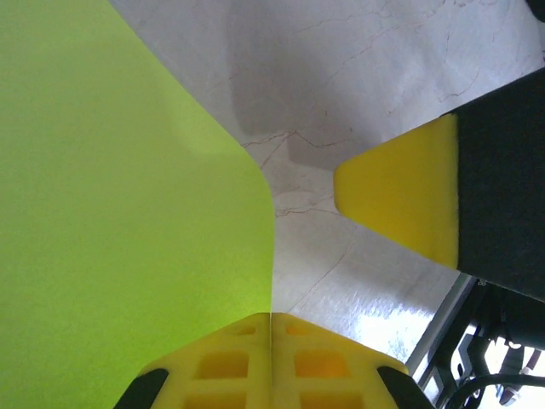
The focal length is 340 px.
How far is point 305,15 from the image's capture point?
0.528 feet

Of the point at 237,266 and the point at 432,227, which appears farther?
the point at 237,266

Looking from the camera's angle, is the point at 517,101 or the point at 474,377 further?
the point at 474,377

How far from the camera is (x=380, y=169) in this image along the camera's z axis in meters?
0.09

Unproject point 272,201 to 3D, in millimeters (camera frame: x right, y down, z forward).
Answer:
(2, -2, 148)

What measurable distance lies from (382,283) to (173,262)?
129 millimetres

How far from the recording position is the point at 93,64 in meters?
0.11

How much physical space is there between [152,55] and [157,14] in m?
0.02

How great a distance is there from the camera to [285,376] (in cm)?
6.0

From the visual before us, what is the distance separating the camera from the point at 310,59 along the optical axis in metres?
0.16

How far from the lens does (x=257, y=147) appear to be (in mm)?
143

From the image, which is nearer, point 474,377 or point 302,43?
point 302,43

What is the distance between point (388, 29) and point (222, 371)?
212 millimetres

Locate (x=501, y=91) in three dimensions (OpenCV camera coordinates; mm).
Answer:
(48, -24, 68)

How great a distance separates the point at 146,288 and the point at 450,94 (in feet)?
0.82

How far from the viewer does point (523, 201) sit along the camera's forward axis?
0.228 feet

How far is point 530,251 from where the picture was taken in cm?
7.0
